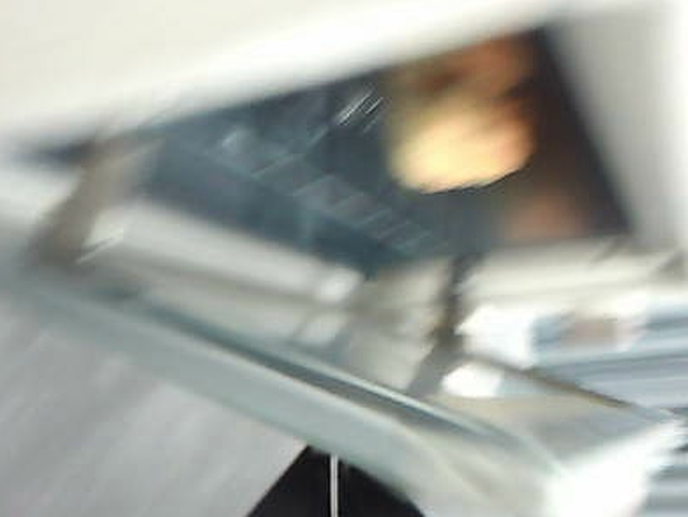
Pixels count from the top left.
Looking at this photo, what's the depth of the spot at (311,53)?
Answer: 4.4 inches
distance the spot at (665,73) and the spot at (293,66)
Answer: 4.1 inches
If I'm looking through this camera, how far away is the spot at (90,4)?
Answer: 4.7 inches
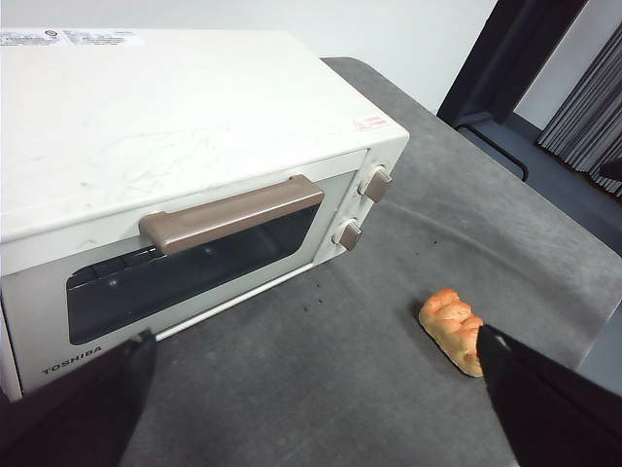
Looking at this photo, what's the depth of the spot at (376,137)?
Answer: 15.9 inches
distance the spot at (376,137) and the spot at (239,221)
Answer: 6.9 inches
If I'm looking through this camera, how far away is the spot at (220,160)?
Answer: 12.1 inches
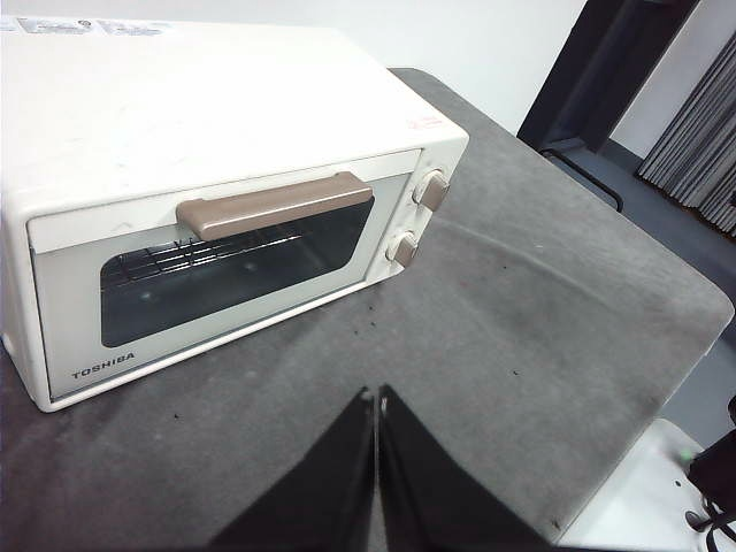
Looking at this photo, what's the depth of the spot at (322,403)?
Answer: 18.3 inches
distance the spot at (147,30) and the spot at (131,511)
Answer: 14.3 inches
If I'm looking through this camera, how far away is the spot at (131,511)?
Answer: 13.9 inches
